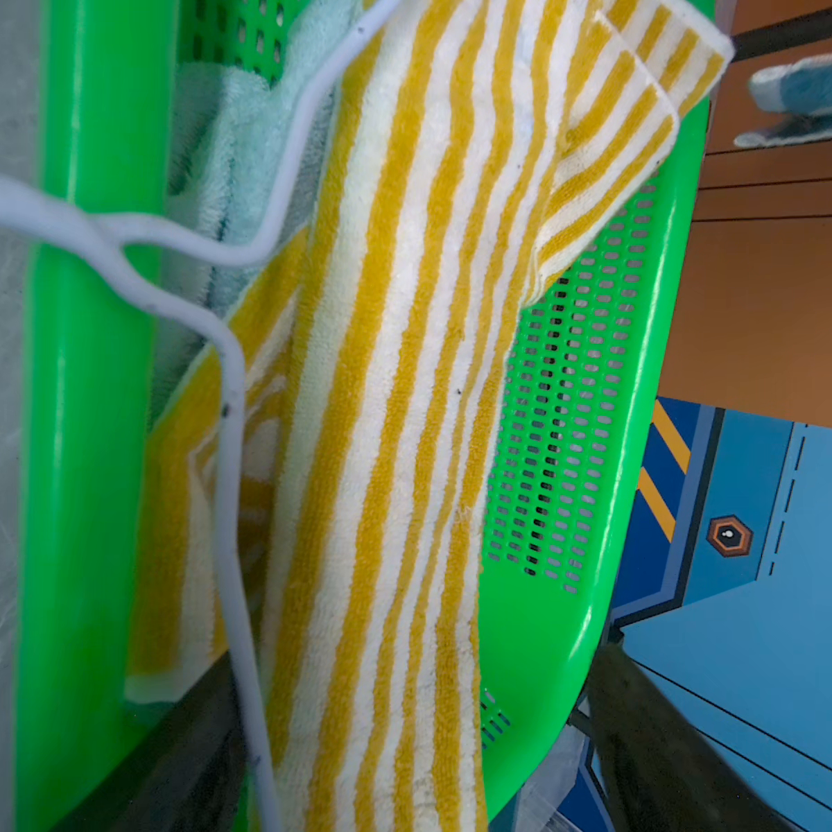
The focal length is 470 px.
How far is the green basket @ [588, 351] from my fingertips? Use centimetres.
21.0 cm
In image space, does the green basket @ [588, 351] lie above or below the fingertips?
above
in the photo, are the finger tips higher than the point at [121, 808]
yes
